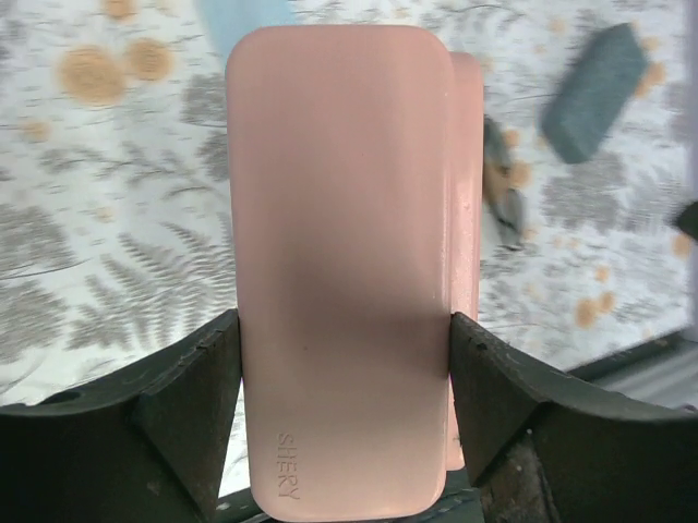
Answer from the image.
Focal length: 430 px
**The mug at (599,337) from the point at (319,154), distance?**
not in the image

